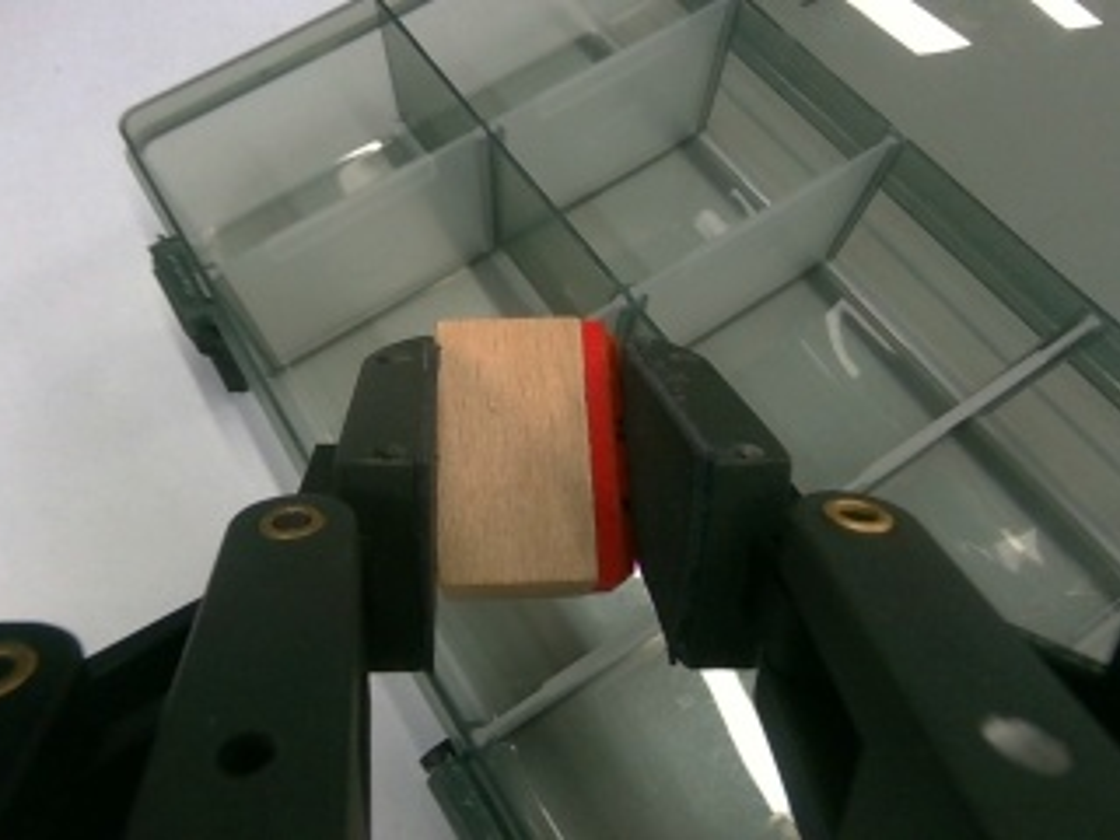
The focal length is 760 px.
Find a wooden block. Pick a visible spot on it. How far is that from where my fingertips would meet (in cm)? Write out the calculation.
Where the fingertips would meet: pixel (535, 464), depth ≈ 11.2 cm
Wooden block: pixel (530, 519), depth ≈ 9.5 cm
Forward = object depth - fingertip depth = 9.5 - 11.2 = -1.7 cm
Right of the fingertips ≈ -0.2 cm
Down from the fingertips ≈ 0.6 cm
Straight-line distance = √(forward² + right² + down²) = √((-1.7)² + (-0.2)² + 0.6²) = 1.8 cm
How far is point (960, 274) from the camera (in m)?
0.180
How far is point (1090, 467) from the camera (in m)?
0.160
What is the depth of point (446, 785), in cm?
11.7
